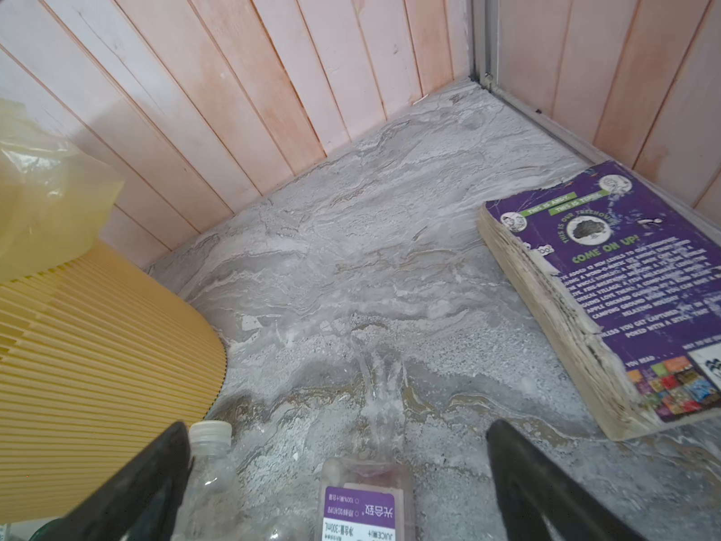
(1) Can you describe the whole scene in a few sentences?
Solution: A grey marble-patterned surface meets pinkish wood-panel walls in a corner. A worn book with a purple cover lies on the right, and a ribbed yellow object with a translucent yellow covering stands on the left. Near the bottom are a clear bottle with a white cap and a container with a purple-and-white label, with dark, blurry gripper fingers in the foreground.
(2) How far apart, point to point, are pixel (202, 48) and the book at (656, 300)?
Solution: Roughly 53.3 cm
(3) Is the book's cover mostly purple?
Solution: Yes, the book's cover is mostly purple.
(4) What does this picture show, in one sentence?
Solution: It shows a gripper's view of a marble-patterned surface holding a worn purple book, a ribbed yellow object and some clear containers beside wood-panelled walls.
